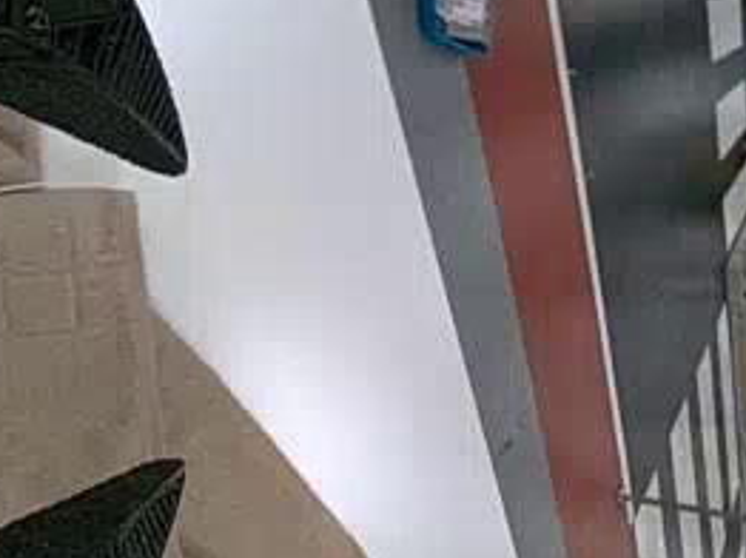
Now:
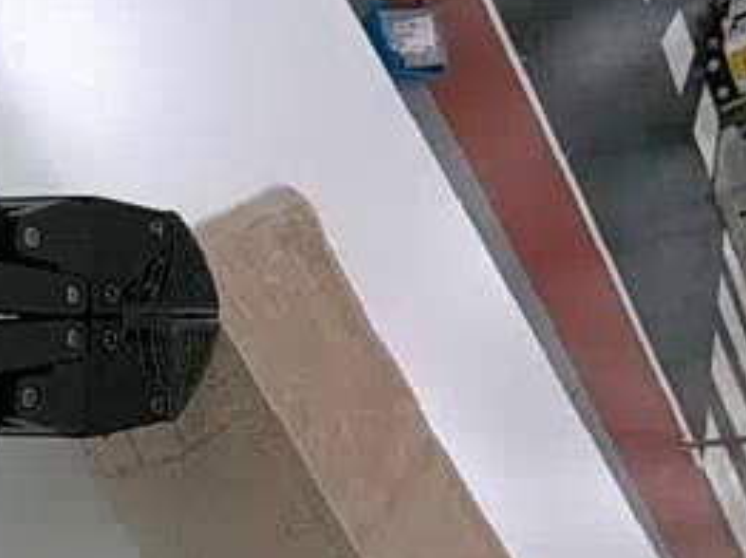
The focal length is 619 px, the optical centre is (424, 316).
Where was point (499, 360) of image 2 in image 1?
[387, 282]
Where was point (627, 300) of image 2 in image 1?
[606, 339]
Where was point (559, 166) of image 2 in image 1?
[576, 190]
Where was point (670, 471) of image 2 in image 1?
[598, 516]
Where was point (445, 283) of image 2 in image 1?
[346, 178]
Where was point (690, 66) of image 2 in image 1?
[738, 138]
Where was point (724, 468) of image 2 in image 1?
[654, 530]
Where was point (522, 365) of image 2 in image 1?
[414, 300]
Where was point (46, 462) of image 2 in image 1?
out of view
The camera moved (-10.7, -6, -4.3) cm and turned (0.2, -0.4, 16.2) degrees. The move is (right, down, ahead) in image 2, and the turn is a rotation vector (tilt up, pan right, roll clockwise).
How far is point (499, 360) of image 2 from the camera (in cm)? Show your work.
Same point in image 1: (387, 282)
Lens distortion: small
Without the rotation = (387, 282) rotated by (-0.2, 0.4, -16.2) degrees = (384, 295)
Disparity in x = 384 − 499 = -115 px
Pixels from centre = 384 − 424 = -40 px
Depth = (focal length × move right − pixels from centre × move ahead) ÷ disparity = (619 × (-10.7) − (-40) × (-4.3)) ÷ (-115) = (-6623.3 − 172) ÷ (-115) = -6795.3 ÷ (-115) = 59.1 cm
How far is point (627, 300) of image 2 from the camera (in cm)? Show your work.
Same point in image 1: (606, 339)
Lens distortion: small
Without the rotation = (606, 339) rotated by (-0.2, 0.4, -16.2) degrees = (610, 289)
Disparity in x = 610 − 627 = -17 px
Pixels from centre = 610 − 424 = 186 px
Depth = (focal length × move right − pixels from centre × move ahead) ÷ disparity = (619 × (-10.7) − 186 × (-4.3)) ÷ (-17) = (-6623.3 − (-799.8)) ÷ (-17) = -5823.5 ÷ (-17) = 342.6 cm
